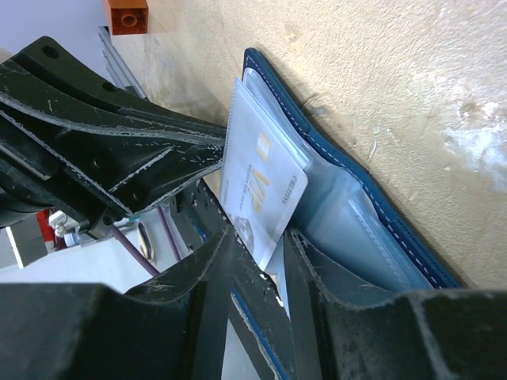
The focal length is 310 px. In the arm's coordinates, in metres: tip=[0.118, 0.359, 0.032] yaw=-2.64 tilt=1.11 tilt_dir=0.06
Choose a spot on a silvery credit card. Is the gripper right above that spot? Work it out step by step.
Silvery credit card: pixel (264, 182)
Going straight down, the gripper lands at: (267, 229)
Offset right in the image ≈ 0.000 m
Offset up in the image ≈ 0.025 m
Image right, in the arm's axes = (cos(yaw), sin(yaw)) = (cos(-2.64), sin(-2.64)) = (-0.877, -0.481)
Image up, in the arm's axes = (-sin(yaw), cos(yaw)) = (0.481, -0.877)
Move = offset right · image right + offset up · image up = 0.000 · (-0.877, -0.481) + 0.025 · (0.481, -0.877) = (0.012, -0.022) m
Target = tip + move = (0.118, 0.359) + (0.012, -0.022) = (0.130, 0.337) m
Distance to move = √(0.012² + (-0.022)²) = 0.025 m
Lined up (within 0.02 m)? 0.025 ≥ 0.02, so no
